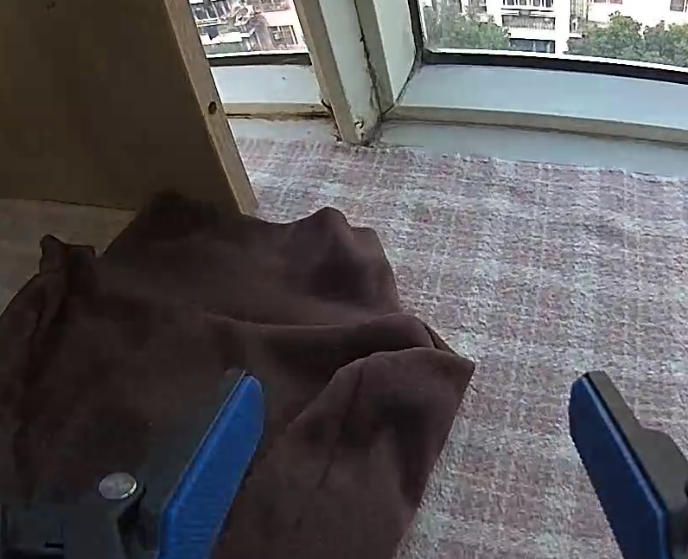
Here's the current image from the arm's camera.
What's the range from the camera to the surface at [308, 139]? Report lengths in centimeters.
33.4 cm.

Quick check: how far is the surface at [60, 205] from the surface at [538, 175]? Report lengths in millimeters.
338 mm.

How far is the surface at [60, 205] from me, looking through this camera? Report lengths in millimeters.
366 mm.

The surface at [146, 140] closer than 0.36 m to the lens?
Yes.

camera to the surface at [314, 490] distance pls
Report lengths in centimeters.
19.0 cm.

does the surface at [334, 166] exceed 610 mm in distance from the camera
No.

